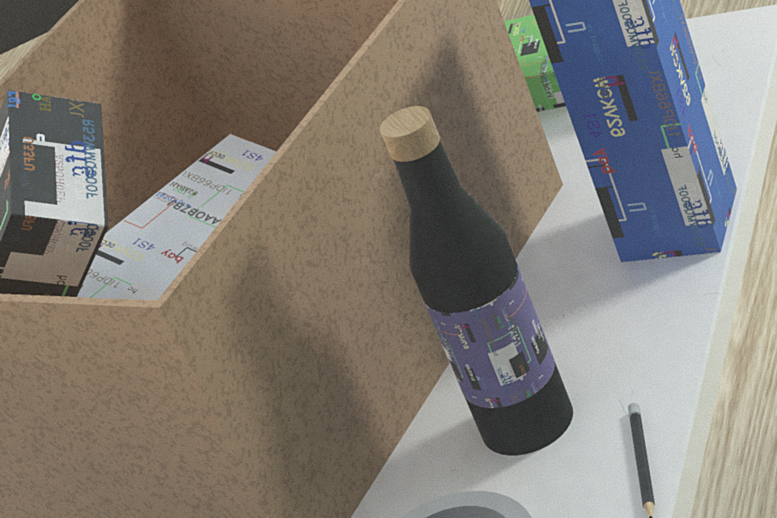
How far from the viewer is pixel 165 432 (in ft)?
3.767

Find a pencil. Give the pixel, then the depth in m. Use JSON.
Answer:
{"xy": [641, 459], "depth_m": 1.167}

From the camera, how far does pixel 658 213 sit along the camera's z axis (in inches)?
51.46

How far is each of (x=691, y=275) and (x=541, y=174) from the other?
16.1 cm

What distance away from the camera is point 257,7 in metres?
1.461

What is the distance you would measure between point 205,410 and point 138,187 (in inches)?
16.50

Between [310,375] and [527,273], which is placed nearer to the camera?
[310,375]

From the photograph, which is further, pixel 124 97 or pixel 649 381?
pixel 124 97

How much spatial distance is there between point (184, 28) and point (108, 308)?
464mm

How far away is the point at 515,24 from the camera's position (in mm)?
1594

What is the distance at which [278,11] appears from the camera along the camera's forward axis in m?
1.454

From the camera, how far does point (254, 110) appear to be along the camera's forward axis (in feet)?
5.036

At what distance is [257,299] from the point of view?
1.144 m

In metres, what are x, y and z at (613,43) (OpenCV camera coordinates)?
(0.140, -0.134, 1.233)

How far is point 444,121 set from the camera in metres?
1.308

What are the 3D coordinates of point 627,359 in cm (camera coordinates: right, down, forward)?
(15.1, 6.4, 125.7)

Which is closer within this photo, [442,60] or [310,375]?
[310,375]

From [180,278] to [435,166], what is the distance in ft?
0.517
